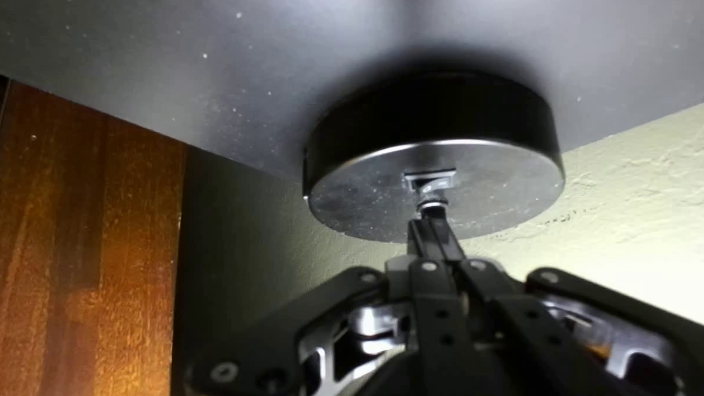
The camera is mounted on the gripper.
Is distance camera to the wall located at (642, 214) smaller than 68 centimetres? Answer: Yep.
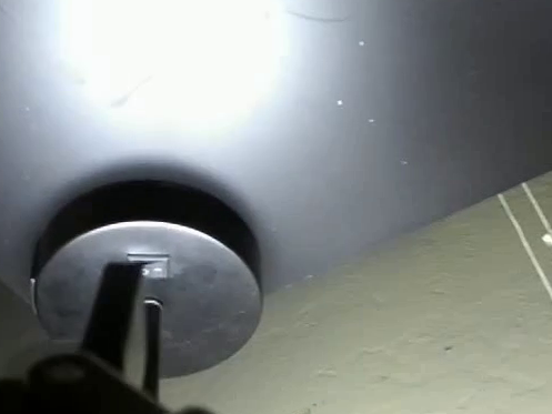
Is distance camera to the lamp located at (210, 319) smaller than 21 centimetres? Answer: Nope.
